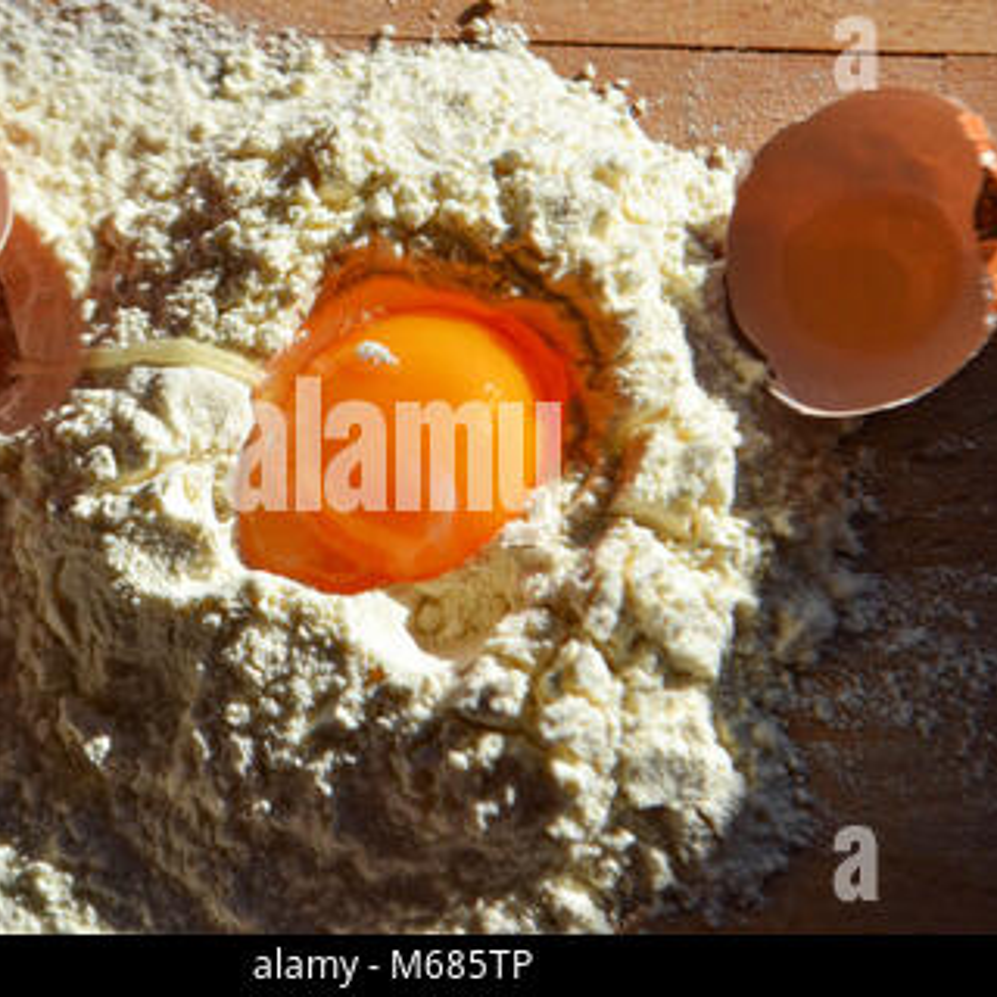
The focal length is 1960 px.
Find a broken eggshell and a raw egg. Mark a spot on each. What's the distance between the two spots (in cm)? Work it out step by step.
Broken eggshell: pixel (873, 250), depth ≈ 27.1 cm
Raw egg: pixel (397, 434), depth ≈ 25.8 cm
Difference in the image plane ≈ 7.1 cm
Depth difference = 27.1 - 25.8 = 1.3 cm
Distance = √(difference in the image plane² + depth difference²) = √(7.1² + 1.3²) = 7.2 cm
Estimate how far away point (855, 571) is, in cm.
27.6
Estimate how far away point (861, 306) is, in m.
0.270
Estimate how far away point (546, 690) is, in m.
0.252
